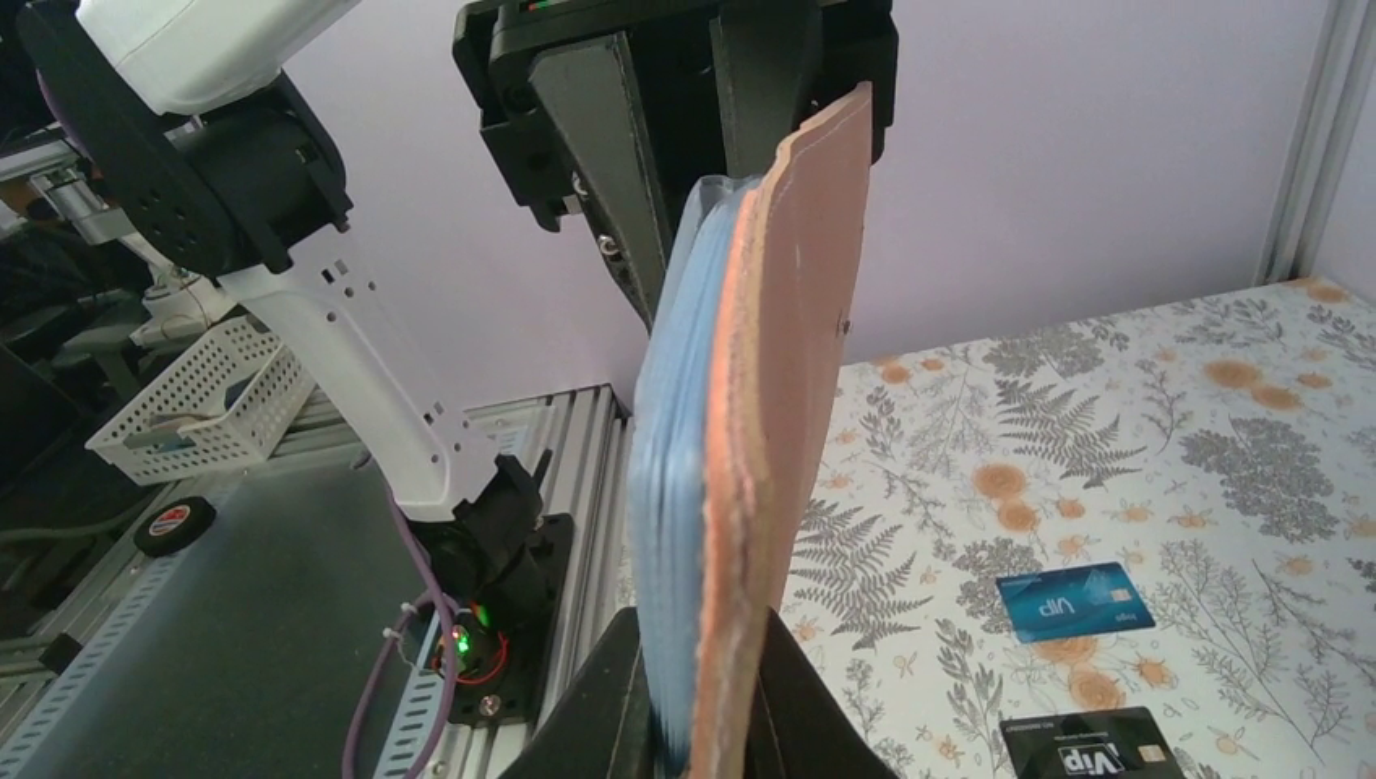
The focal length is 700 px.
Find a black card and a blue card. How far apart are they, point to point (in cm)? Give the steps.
Black card: pixel (1091, 747), depth ≈ 40.0 cm
Blue card: pixel (1075, 601), depth ≈ 47.2 cm
Gap across the image ≈ 7.0 cm
Depth gap = 47.2 - 40.0 = 7.2 cm
Straight-line distance = √(gap across the image² + depth gap²) = √(7.0² + 7.2²) = 10.0 cm
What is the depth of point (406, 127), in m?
0.657
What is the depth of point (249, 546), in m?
0.740
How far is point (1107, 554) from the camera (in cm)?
49.5
